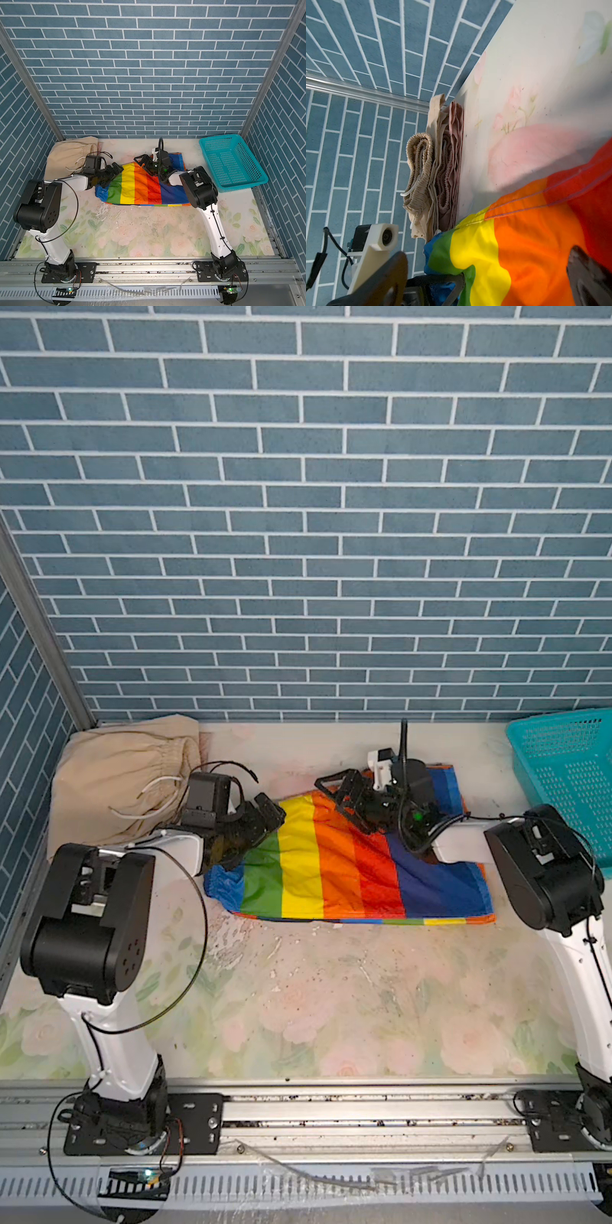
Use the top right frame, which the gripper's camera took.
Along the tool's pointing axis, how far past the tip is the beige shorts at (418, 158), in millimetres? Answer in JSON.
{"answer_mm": 249}
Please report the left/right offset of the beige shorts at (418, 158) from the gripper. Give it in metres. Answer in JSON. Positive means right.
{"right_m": -0.129}
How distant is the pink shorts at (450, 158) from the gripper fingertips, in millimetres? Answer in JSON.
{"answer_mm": 275}
